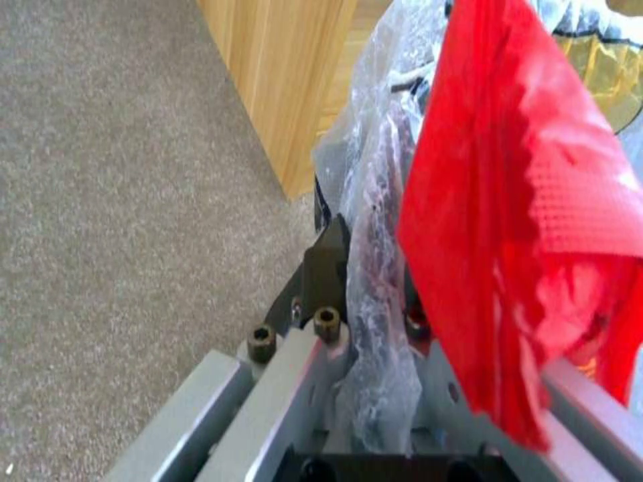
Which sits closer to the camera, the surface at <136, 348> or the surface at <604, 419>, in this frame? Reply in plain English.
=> Of the surface at <136, 348> and the surface at <604, 419>, the lower depth value goes to the surface at <604, 419>.
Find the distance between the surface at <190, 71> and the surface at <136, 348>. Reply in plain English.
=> The surface at <136, 348> lies at a distance from the surface at <190, 71> of about 0.339 m.
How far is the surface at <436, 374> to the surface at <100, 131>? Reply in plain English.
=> From the surface at <436, 374> to the surface at <100, 131> it is 0.461 m.
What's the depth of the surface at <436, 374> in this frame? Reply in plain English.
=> The z-distance from the camera to the surface at <436, 374> is 0.089 m.
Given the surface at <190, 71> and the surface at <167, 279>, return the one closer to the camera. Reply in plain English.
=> Of the surface at <190, 71> and the surface at <167, 279>, nearest the camera position is the surface at <167, 279>.
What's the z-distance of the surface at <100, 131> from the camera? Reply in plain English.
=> The estimated depth of the surface at <100, 131> from the camera is 0.407 m.
